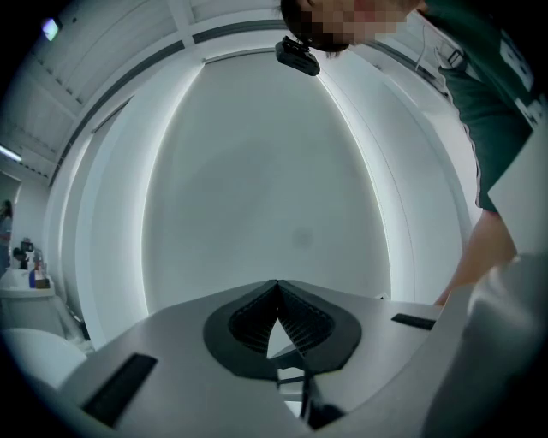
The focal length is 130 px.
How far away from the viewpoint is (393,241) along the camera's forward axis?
10.45 inches

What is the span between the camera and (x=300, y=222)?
1.015ft

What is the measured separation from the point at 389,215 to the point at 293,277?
0.30 m

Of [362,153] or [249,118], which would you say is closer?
[362,153]

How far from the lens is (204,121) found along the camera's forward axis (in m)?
0.40

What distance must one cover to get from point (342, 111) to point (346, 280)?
57.2 cm

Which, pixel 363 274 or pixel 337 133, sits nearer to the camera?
pixel 363 274

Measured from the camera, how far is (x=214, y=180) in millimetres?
346

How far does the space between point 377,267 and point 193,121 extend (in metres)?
0.81

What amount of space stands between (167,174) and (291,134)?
438mm

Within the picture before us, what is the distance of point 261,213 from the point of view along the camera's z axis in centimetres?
31.9

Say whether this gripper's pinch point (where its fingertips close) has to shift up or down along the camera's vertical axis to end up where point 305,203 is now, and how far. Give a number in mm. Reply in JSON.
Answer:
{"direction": "up", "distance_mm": 92}

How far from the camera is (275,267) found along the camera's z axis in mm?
288

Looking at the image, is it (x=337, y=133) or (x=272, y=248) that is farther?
(x=337, y=133)

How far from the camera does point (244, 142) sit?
14.54 inches

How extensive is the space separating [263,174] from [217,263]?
26.5 centimetres

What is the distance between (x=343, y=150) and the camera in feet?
1.14

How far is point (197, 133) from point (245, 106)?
21.5cm

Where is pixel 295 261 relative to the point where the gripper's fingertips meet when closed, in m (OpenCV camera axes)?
(0.044, 0.047, 0.180)

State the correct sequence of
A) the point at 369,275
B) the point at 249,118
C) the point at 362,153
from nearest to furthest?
the point at 369,275
the point at 362,153
the point at 249,118

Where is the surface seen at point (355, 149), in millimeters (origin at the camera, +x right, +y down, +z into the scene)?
(263, -222, 344)

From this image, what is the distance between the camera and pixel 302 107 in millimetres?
398

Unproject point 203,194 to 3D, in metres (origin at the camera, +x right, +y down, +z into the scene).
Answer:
(-0.200, -0.068, 0.339)

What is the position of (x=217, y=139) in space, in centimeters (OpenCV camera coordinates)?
(-18.7, -26.9, 37.7)

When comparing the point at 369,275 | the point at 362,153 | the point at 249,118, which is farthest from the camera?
the point at 249,118

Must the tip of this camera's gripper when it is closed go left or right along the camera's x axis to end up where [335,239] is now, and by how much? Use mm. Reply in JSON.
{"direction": "right", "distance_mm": 143}

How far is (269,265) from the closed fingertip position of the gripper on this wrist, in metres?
0.19
